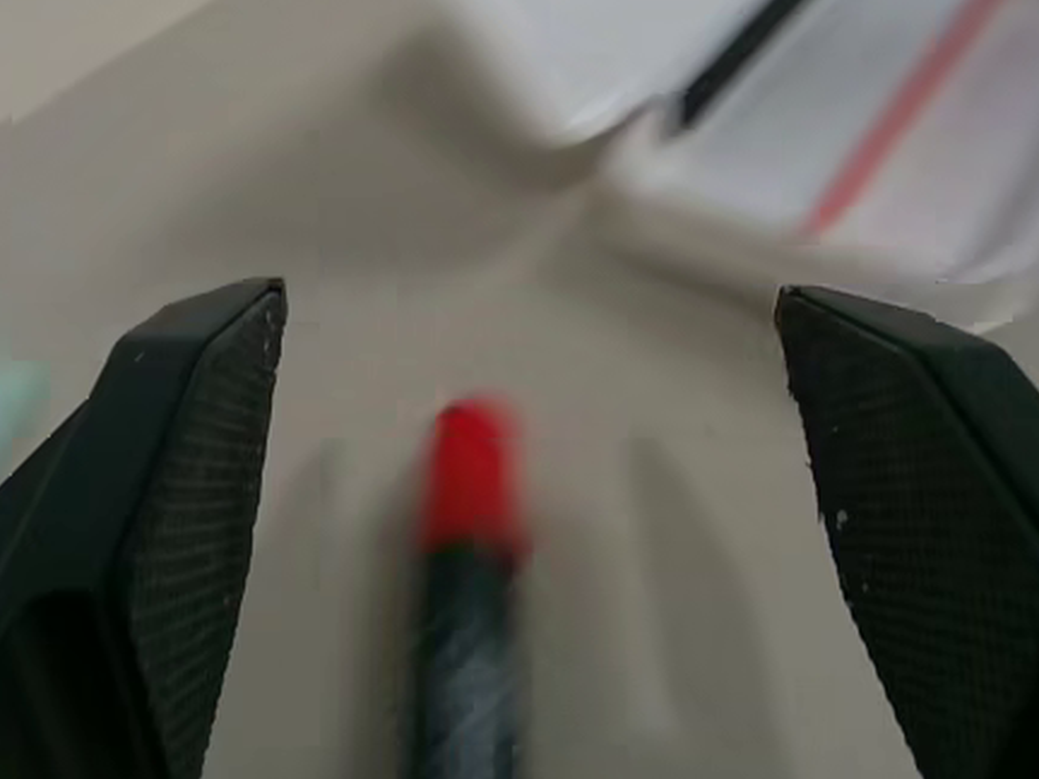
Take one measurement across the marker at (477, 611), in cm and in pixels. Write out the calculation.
Physical span ≈ 1.6 cm
Edge pixels: (419, 609), (513, 613)
Span in the image = √((513 − 419)² + (613 − 609)²) = 94 px
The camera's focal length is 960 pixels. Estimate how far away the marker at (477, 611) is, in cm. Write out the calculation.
Depth = focal length × physical span / span in the image = 960 × 1.6 / 94 = 16.3 cm
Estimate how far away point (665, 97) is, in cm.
26.5
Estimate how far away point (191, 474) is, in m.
0.07
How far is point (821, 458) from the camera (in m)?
0.10
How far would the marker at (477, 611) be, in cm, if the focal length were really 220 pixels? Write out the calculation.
Depth = focal length × physical span / span in the image = 220 × 1.6 / 94 = 3.7 cm
